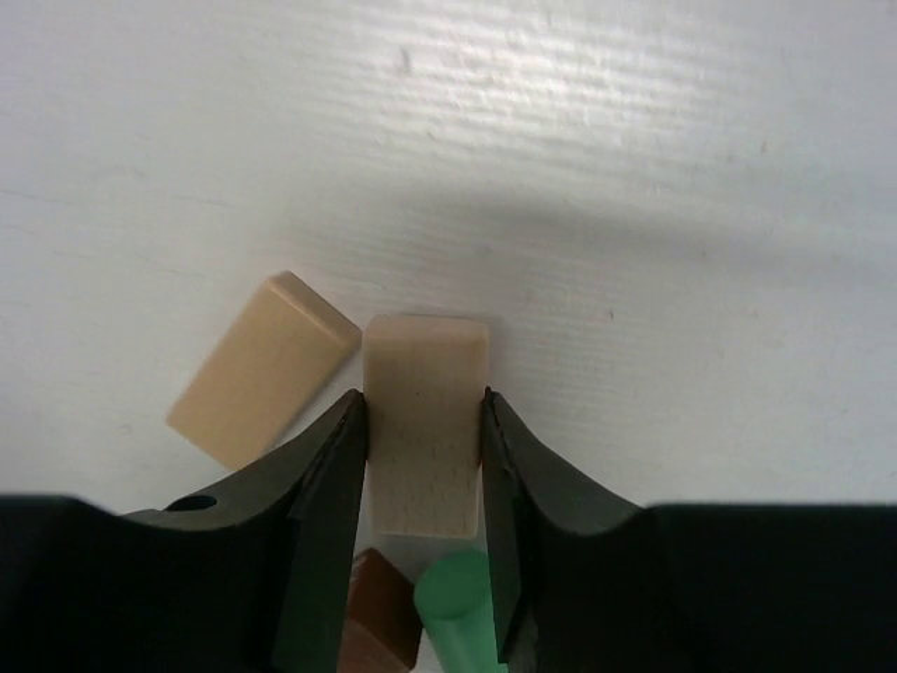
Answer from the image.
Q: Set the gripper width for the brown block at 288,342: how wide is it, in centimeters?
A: 3.0cm
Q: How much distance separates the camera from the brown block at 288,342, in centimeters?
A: 15.7cm
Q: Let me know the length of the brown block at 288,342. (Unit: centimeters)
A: 6.1cm
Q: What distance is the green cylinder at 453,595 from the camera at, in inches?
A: 6.7in
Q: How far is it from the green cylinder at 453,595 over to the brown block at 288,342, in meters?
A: 0.093m
